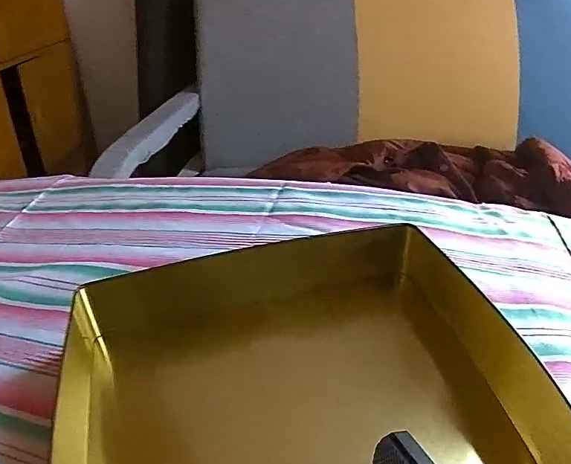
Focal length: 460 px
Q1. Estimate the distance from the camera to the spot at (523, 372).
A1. 25.3 cm.

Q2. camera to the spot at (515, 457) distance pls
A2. 24.0 cm.

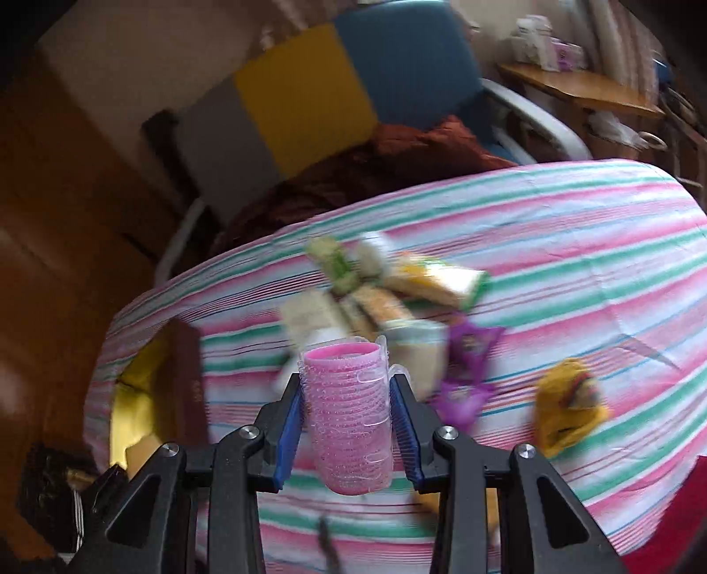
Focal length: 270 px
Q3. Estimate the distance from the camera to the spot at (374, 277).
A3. 31.0 cm.

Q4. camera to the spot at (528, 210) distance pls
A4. 28.5 cm.

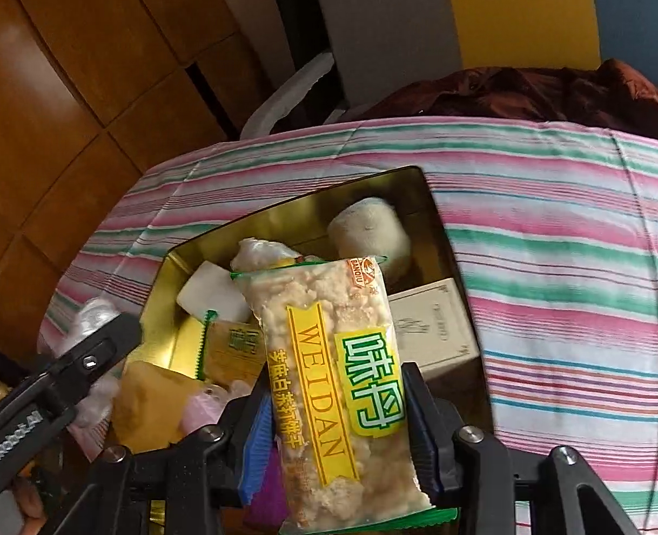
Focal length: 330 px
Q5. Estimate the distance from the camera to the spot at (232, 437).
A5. 7.5 cm.

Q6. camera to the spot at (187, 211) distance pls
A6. 41.9 cm.

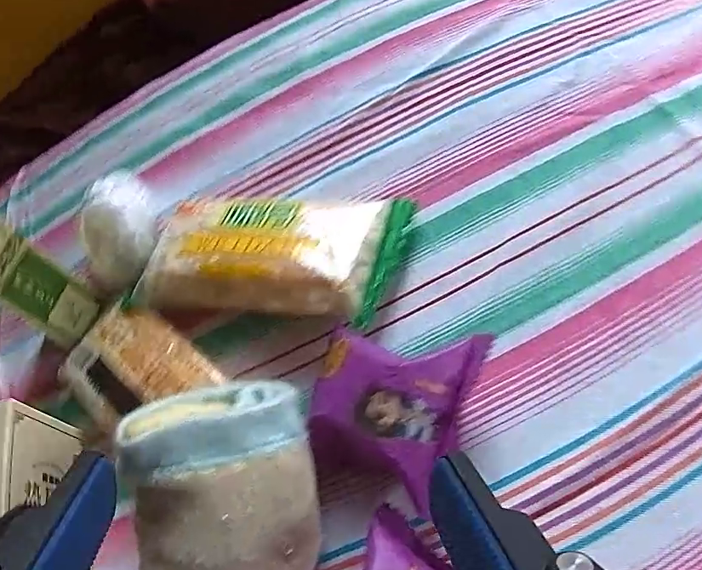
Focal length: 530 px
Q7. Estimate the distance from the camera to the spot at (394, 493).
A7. 16.4 cm.

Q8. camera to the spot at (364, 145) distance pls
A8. 24.0 cm.

